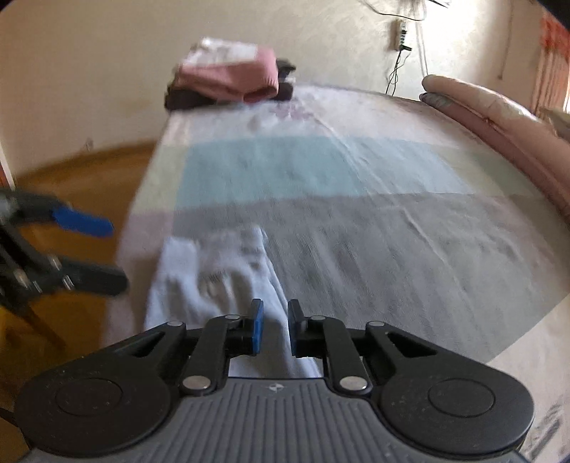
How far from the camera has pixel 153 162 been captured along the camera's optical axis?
352mm

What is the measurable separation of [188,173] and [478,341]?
382 millimetres

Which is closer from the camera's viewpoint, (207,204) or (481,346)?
(481,346)

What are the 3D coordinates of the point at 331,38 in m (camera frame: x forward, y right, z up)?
(1.084, 0.293, 1.110)

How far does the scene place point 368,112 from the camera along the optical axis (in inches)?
23.19

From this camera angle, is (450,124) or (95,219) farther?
(450,124)

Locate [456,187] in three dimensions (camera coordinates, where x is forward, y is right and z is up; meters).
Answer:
(0.361, 0.298, 0.095)

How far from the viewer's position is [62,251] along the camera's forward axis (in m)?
0.841

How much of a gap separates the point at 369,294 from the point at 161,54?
1.438 metres

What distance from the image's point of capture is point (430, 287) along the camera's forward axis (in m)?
0.217

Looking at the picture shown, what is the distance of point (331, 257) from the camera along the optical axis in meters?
0.239

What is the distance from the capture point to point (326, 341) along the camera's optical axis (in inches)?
3.09

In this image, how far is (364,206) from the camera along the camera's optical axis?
29.8cm

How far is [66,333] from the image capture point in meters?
0.637

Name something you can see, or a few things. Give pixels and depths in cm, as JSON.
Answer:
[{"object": "garment", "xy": [214, 278], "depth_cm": 20.5}]

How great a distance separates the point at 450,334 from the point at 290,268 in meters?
0.155

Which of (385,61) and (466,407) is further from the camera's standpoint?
(385,61)

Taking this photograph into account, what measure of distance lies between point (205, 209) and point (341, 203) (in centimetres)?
15.3
